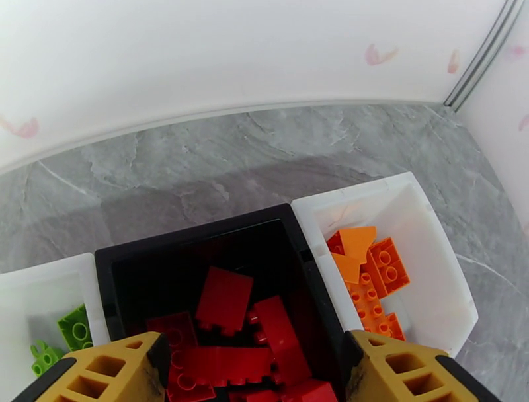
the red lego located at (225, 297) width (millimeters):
31
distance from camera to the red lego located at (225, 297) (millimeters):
178
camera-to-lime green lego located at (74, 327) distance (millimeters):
152
